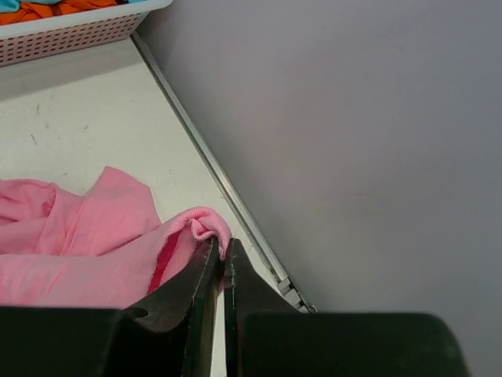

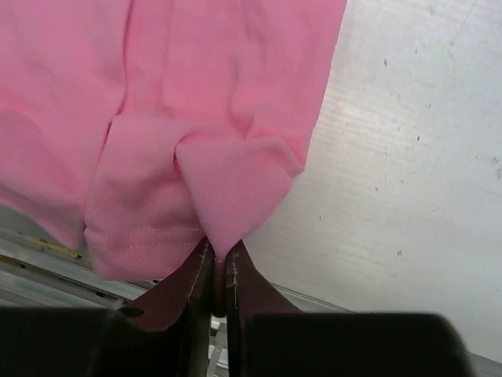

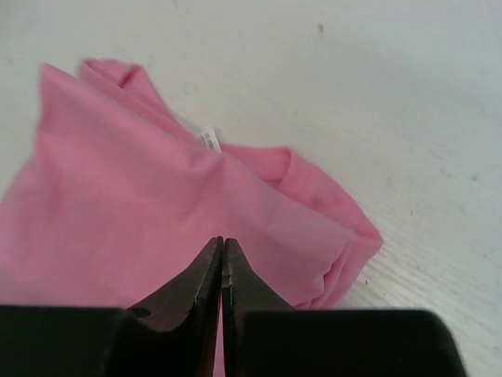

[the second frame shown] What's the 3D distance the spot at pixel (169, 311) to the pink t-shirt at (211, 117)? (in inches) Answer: It comes to 5.2 inches.
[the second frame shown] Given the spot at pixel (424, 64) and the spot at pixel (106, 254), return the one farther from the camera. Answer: My answer is the spot at pixel (424, 64).
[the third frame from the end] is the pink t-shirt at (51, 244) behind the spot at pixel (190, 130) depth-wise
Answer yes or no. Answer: no
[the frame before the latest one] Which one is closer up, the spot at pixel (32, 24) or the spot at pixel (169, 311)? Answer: The closer one is the spot at pixel (169, 311).
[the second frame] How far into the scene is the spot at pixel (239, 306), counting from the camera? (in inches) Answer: Estimated at 3.0 inches.
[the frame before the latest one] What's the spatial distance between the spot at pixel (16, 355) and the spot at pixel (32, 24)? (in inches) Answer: Best guess: 8.5 inches.
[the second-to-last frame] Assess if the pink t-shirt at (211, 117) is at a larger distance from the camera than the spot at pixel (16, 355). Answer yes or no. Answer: yes
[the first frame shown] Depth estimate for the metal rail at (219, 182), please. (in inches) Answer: Depth: 21.4 inches.
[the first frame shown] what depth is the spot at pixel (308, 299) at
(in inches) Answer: 21.8 inches, roughly.
